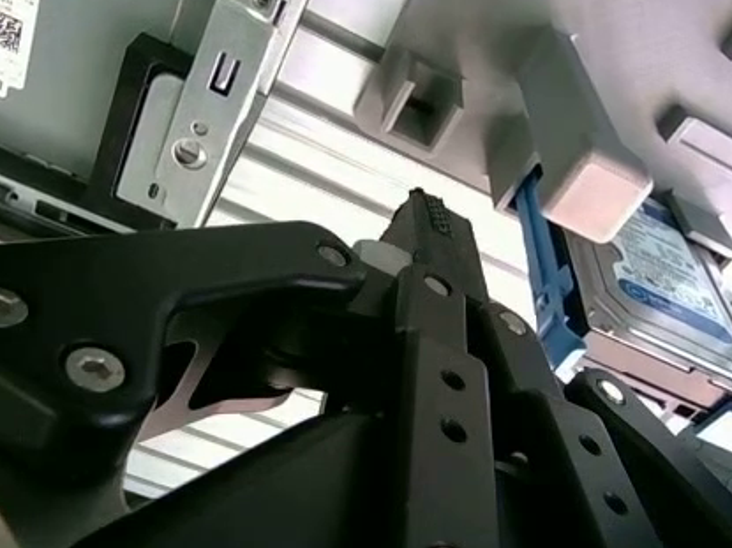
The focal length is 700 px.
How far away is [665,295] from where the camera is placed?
286 millimetres

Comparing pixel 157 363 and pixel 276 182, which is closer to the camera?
pixel 157 363

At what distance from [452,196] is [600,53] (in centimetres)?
10.8

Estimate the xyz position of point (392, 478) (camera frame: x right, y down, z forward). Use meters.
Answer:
(0.003, 0.022, 0.074)

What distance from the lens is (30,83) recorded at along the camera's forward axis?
0.660 ft

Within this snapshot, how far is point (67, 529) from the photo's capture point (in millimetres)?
69

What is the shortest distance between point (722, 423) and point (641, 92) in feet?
0.55

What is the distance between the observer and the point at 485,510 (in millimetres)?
73

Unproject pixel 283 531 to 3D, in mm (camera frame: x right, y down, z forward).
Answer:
(-8, 25, 69)

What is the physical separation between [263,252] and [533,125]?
0.695 feet

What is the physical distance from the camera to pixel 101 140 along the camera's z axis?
0.20 m

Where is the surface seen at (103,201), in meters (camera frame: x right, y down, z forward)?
(-0.079, -0.022, 0.210)

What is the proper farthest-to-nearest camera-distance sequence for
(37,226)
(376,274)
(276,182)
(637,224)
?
(276,182), (637,224), (37,226), (376,274)

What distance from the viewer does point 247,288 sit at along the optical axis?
0.321ft

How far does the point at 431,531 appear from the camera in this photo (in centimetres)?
6.7

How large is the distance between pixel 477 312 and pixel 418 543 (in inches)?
2.59

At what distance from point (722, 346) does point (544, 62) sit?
0.14m

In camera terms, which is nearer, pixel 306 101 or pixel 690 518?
pixel 690 518

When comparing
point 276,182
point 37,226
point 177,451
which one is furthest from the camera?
point 177,451

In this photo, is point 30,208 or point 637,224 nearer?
point 30,208

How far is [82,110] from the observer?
0.20 meters

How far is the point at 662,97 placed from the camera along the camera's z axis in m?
0.34
